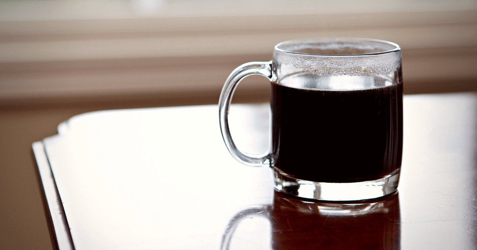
> how long is the curved handle loop
0.062 m
> how long is the dark coffee
0.079 m
> how long is the mug rim
0.084 m
> how long is the thick glass base of mug at (336, 188)
0.076 m
> To pick up the curved handle loop, how wide is it across?
0.039 m
